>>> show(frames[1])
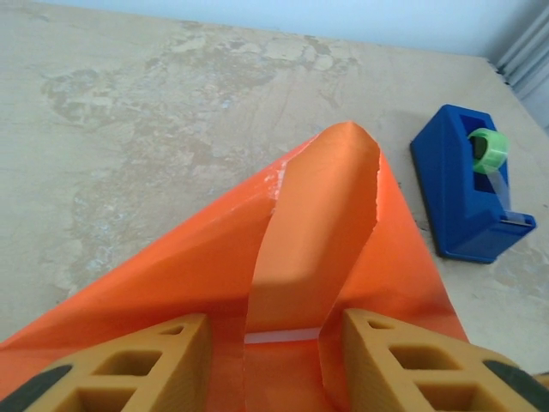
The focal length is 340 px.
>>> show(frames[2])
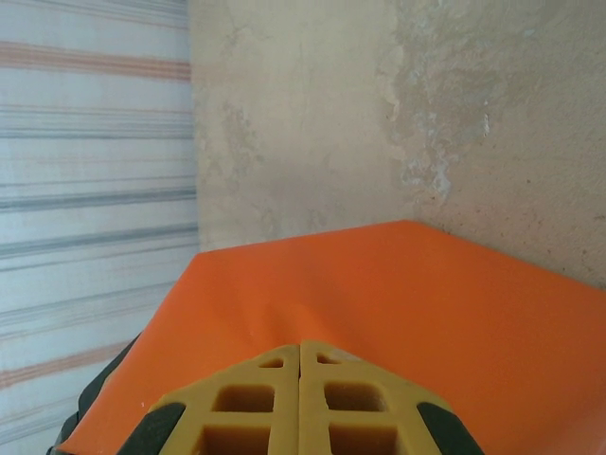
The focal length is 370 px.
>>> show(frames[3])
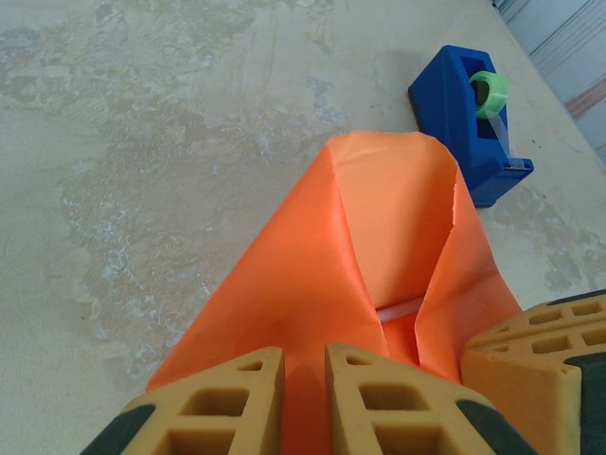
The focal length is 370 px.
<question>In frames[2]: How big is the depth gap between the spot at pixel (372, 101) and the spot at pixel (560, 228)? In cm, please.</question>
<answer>9.9 centimetres farther.</answer>
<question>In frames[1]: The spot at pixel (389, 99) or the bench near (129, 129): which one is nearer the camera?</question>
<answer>It looks like the bench near (129, 129) is nearer.</answer>
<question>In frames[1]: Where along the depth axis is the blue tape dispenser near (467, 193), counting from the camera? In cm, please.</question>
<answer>Approximately 30.5 centimetres.</answer>
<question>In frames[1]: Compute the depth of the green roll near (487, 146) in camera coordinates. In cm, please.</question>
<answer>It's roughly 31.5 centimetres from the lens.</answer>
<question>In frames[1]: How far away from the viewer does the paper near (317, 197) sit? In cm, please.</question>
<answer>Looks like 8.1 centimetres.</answer>
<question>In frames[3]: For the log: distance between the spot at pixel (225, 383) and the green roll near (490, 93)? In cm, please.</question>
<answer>approx 36.8 centimetres</answer>
